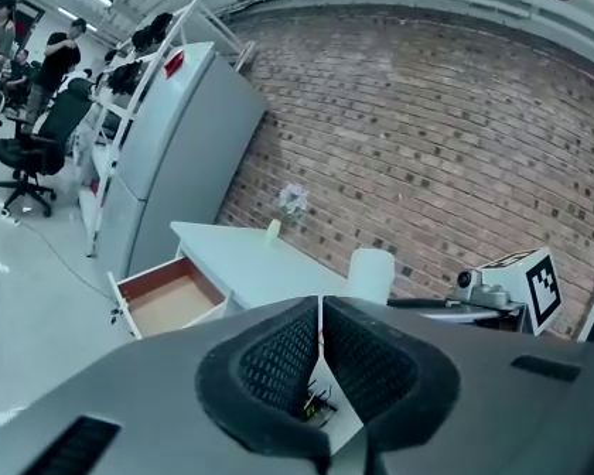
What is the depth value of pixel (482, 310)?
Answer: approx. 152 mm
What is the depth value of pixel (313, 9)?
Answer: approx. 1219 mm
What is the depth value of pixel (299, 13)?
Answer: approx. 1284 mm
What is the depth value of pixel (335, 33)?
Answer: approx. 1130 mm
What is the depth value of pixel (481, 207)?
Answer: approx. 815 mm
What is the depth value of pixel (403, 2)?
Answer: approx. 871 mm
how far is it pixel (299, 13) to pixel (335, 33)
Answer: approx. 587 mm
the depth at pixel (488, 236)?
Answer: approx. 806 mm
